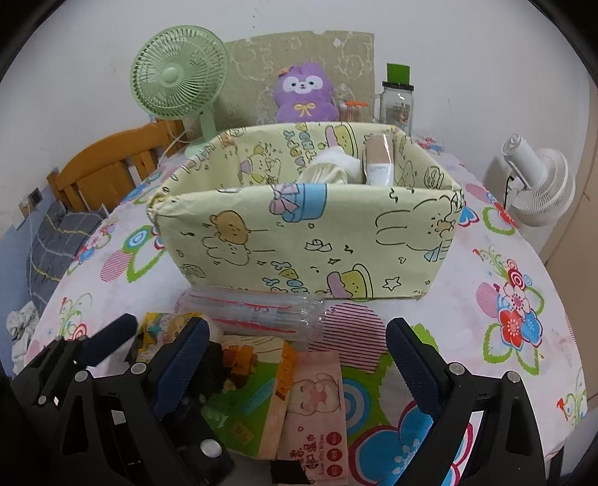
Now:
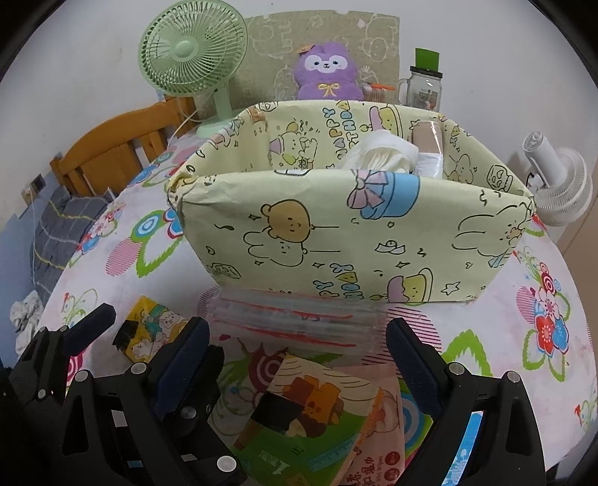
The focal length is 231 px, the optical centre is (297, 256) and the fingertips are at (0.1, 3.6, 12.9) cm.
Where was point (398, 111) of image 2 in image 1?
[353, 128]
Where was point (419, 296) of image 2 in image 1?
[362, 292]
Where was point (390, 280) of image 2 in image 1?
[327, 276]
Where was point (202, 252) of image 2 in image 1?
[175, 255]
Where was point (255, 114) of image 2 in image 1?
[225, 140]
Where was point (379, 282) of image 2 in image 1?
[318, 278]
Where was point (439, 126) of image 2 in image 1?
[390, 138]
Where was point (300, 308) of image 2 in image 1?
[251, 301]
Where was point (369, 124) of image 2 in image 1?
[325, 142]
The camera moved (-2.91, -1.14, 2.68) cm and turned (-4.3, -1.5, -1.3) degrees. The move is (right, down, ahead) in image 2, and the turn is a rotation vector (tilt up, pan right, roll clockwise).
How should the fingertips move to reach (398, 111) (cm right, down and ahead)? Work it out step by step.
In image 1: (353, 128)
Lens distortion: too large to triangulate
Estimated depth ≈ 16.8 cm
Right of the camera ≈ 9.5 cm
Down from the camera ≈ -13.5 cm
Offset = (right, down, depth) − fingertips = (9.5, -13.5, 16.8) − (0.1, 3.6, 12.9) = (9.4, -17.1, 3.9) cm
Would the fingertips close on that exact spot? no
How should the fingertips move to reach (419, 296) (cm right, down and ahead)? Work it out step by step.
In image 1: (362, 292)
Lens distortion: too large to triangulate
Estimated depth ≈ 13.3 cm
Right of the camera ≈ 7.9 cm
Down from the camera ≈ 2.6 cm
Offset = (right, down, depth) − fingertips = (7.9, 2.6, 13.3) − (0.1, 3.6, 12.9) = (7.8, -1.0, 0.4) cm
Would the fingertips close on that exact spot? no
